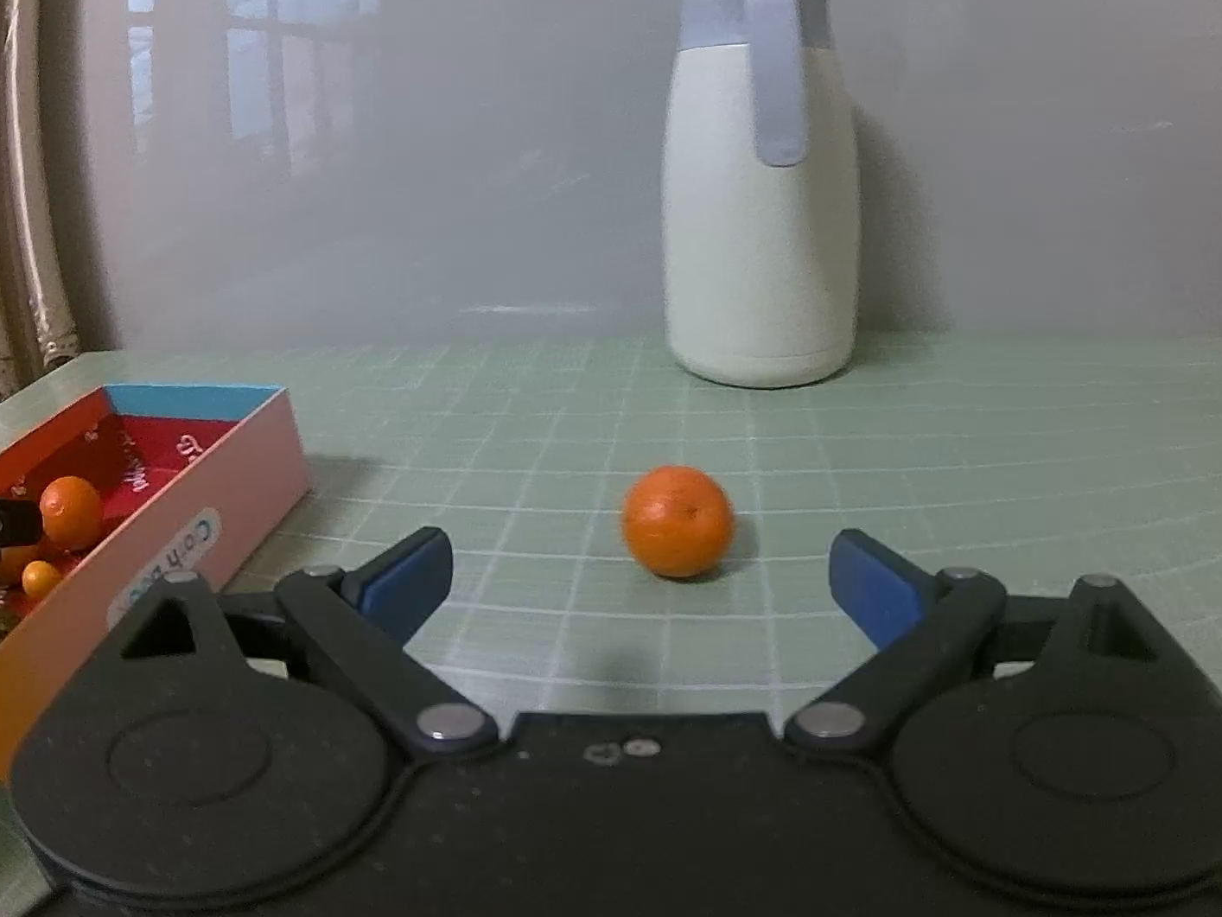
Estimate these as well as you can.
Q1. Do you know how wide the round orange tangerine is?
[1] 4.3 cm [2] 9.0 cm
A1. [1] 4.3 cm

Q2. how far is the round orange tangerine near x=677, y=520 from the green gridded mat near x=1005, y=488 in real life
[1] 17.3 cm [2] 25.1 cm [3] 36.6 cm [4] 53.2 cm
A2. [1] 17.3 cm

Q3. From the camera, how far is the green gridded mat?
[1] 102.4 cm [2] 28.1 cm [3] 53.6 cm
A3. [2] 28.1 cm

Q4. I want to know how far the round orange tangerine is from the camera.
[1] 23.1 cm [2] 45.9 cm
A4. [1] 23.1 cm

